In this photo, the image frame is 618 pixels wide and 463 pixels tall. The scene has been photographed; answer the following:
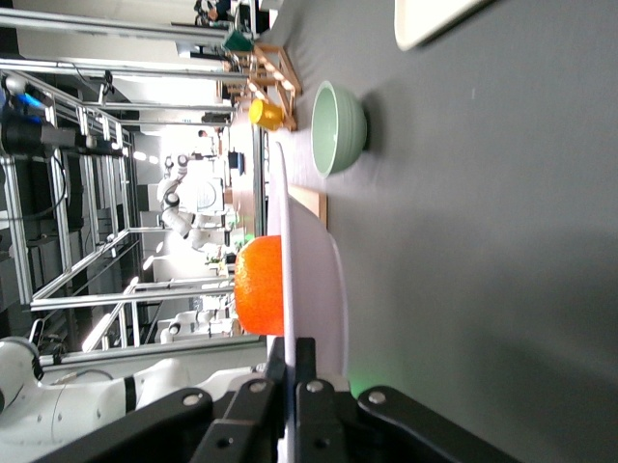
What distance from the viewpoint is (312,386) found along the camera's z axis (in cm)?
11.9

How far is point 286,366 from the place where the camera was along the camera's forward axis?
14.0 cm

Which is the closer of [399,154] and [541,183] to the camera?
[541,183]

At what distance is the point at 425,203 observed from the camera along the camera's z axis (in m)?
0.391

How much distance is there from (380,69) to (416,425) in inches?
18.50

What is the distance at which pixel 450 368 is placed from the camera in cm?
35.3

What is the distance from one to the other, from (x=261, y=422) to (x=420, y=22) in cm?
40.5

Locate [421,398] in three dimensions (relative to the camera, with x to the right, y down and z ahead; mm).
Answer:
(120, 182, 407)

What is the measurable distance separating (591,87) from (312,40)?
0.668 meters

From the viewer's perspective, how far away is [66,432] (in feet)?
2.329

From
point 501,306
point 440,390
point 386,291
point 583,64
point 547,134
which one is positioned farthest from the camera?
point 386,291

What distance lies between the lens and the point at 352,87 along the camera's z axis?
577 mm

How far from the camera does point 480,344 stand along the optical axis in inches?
12.31

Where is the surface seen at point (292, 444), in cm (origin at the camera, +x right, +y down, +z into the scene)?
(-0.7, 7.1, 12.5)

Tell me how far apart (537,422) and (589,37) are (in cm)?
25.1

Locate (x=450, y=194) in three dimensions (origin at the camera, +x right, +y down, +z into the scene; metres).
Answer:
(0.130, -0.036, 0.350)

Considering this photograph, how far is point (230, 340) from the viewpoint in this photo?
1.513 meters

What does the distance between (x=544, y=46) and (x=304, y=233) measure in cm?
20.9

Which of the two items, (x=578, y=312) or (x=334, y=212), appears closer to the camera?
(x=578, y=312)

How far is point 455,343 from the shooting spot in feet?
1.134

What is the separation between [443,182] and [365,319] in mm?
275

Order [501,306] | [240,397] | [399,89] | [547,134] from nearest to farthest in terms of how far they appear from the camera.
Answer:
1. [240,397]
2. [547,134]
3. [501,306]
4. [399,89]
